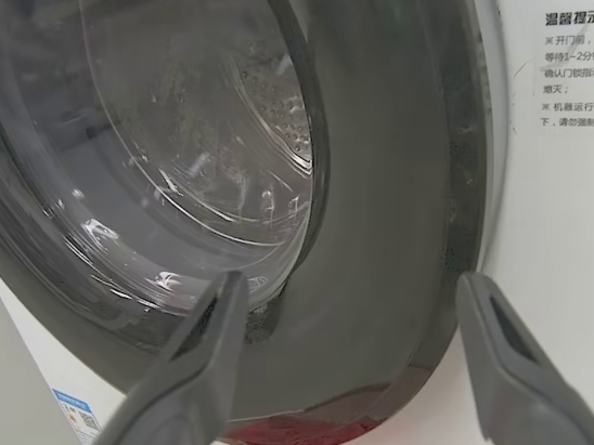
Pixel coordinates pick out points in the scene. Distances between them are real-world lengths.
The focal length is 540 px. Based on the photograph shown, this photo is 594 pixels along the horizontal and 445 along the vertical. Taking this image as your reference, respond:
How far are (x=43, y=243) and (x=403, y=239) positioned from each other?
1.120ft

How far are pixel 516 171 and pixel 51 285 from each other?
38.5 cm

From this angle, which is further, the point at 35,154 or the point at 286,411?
the point at 35,154

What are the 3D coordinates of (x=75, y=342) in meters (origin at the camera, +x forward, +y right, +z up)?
(0.478, -0.196, -0.107)

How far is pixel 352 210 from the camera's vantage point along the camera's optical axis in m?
0.25

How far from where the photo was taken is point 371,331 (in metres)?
0.28

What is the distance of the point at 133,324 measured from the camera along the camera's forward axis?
1.407 ft

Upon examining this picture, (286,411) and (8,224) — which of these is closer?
(286,411)

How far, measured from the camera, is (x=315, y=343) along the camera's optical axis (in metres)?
0.31

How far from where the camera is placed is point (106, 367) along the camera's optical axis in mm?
464

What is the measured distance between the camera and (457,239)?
8.80 inches

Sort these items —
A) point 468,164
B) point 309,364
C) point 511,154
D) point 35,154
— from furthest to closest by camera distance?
1. point 35,154
2. point 309,364
3. point 511,154
4. point 468,164

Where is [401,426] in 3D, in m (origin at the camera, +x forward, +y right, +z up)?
(0.370, 0.074, -0.146)

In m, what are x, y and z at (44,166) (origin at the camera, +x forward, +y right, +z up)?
(0.462, -0.211, 0.046)

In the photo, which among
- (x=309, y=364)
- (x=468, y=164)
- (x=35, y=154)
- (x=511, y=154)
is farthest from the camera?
(x=35, y=154)

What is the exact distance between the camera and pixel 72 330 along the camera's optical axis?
0.47 m

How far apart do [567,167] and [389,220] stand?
0.08 meters

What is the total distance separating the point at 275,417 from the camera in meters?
0.36

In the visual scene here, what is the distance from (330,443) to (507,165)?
0.21m

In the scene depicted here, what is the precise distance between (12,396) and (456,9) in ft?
3.17

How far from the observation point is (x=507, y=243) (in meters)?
0.27

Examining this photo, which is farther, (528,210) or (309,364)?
(309,364)

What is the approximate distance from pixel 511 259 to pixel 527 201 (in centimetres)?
3.4
